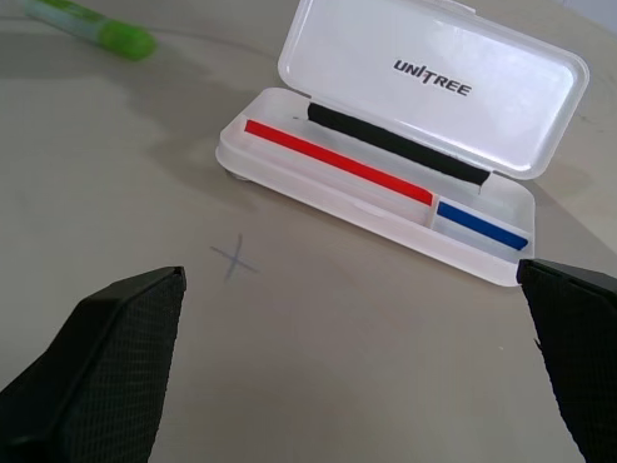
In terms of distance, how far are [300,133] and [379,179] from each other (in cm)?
6.1

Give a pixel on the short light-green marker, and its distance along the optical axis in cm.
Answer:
[91, 26], 37.0 cm

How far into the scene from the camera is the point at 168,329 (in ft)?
0.30

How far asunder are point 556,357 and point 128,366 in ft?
0.23

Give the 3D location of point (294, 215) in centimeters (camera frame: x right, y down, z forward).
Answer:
(-0.8, -0.9, 29.3)

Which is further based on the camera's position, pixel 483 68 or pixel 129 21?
pixel 129 21

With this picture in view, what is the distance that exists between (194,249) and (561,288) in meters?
0.21

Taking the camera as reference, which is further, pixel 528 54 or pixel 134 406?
pixel 528 54

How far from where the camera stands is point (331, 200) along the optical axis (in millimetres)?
279

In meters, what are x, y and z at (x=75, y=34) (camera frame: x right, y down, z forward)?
(-0.176, -0.149, 0.375)

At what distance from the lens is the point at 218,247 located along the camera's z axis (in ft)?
0.88

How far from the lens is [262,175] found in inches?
11.31

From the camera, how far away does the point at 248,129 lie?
0.30 m

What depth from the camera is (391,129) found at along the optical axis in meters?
0.30

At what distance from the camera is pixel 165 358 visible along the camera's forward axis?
9.2cm

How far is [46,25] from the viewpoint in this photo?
1.245ft

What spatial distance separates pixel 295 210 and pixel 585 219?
22.8 centimetres

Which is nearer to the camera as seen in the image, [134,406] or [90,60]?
[134,406]
